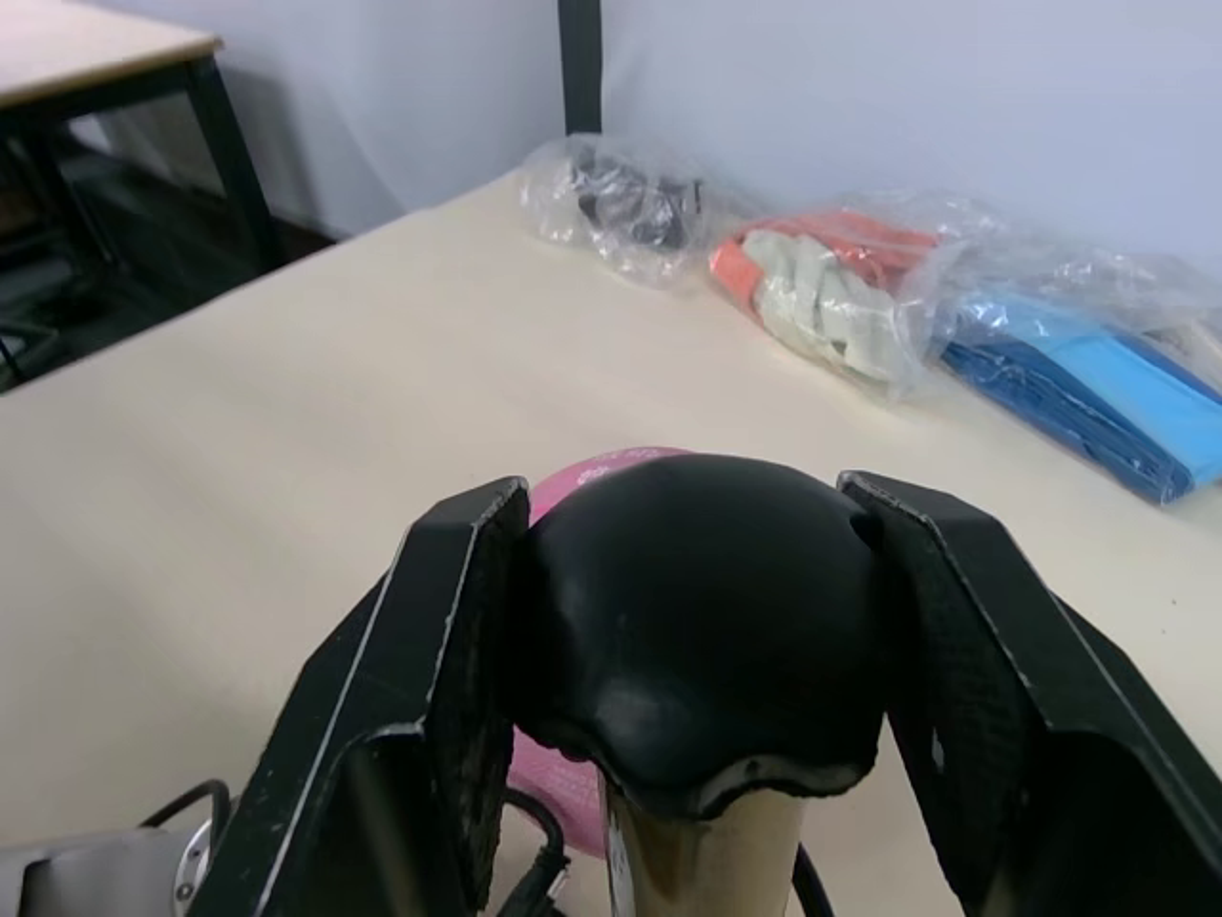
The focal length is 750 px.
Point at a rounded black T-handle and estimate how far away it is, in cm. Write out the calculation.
Location: (694, 629)
Edges: (507, 680), (882, 692)
Size in pixels = √((882 − 507)² + (692 − 680)²) = 375 px
Physical size ≈ 3.8 cm
Distance from the camera = focal length × physical size / size in pixels = 750 × 3.8 / 375 = 7.6 cm
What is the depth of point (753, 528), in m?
0.08
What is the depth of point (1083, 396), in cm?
51.7
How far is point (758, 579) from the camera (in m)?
0.07
